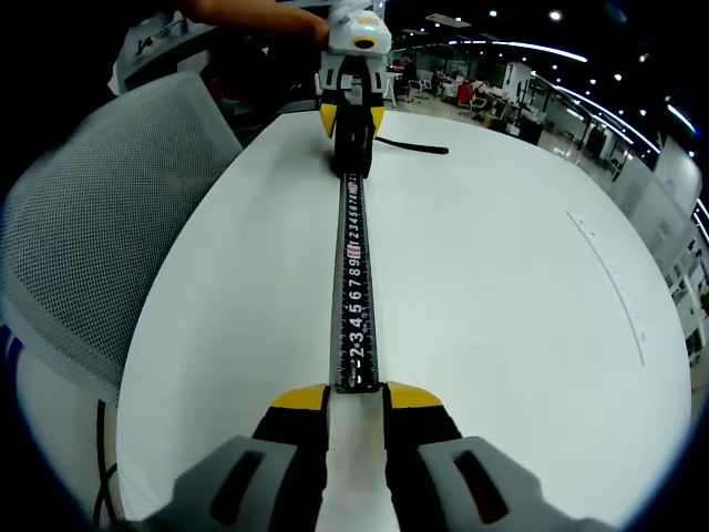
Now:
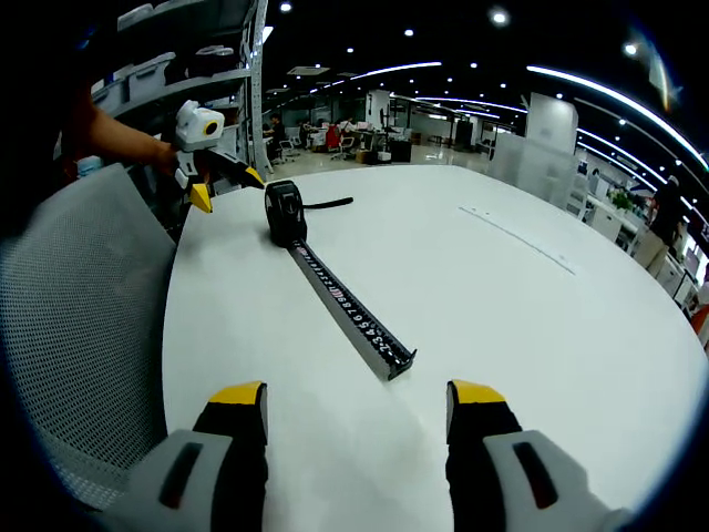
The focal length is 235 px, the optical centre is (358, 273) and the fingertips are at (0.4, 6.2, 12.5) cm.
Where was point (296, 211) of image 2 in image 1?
[361, 140]
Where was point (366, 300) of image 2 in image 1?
[380, 274]
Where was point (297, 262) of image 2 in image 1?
[340, 199]
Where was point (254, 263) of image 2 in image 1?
[301, 189]
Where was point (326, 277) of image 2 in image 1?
[356, 227]
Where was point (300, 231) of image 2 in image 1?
[363, 164]
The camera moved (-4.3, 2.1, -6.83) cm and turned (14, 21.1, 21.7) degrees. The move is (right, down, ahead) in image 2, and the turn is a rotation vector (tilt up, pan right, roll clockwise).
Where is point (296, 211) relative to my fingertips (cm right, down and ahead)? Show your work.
Match in image 1: (361, 140)
Lens distortion: noticeable, but triangulation still works here
With the camera's turn undone = (361, 140) rotated by (-14, -21.1, -21.7) degrees = (236, 222)
Disparity in x = 236 − 296 = -60 px
Pixels from centre = 236 − 358 = -122 px
Depth = (focal length × move right − pixels from centre × move ahead) ÷ disparity = (235 × (-4.3) − (-122) × (-6.83)) ÷ (-60) = (-1010.5 − 833.26) ÷ (-60) = -1843.76 ÷ (-60) = 30.7 cm
Right of the camera ≈ -8.6 cm
Down from the camera ≈ -8.6 cm
Offset = (right, down, depth) − fingertips = (-8.6, -8.6, 30.7) − (0.4, 6.2, 12.5) = (-9.0, -14.8, 18.2) cm
Between the fingers? no
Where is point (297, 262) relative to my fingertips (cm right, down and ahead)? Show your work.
Match in image 1: (340, 199)
Lens distortion: small
With the camera's turn undone = (340, 199) rotated by (-14, -21.1, -21.7) degrees = (232, 283)
Disparity in x = 232 − 297 = -65 px
Pixels from centre = 232 − 358 = -126 px
Depth = (focal length × move right − pixels from centre × move ahead) ÷ disparity = (235 × (-4.3) − (-126) × (-6.83)) ÷ (-65) = (-1010.5 − 860.58) ÷ (-65) = -1871.08 ÷ (-65) = 28.8 cm
Right of the camera ≈ -7.7 cm
Down from the camera ≈ -1.5 cm
Offset = (right, down, depth) − fingertips = (-7.7, -1.5, 28.8) − (0.4, 6.2, 12.5) = (-8.1, -7.7, 16.3) cm
Between the fingers? no
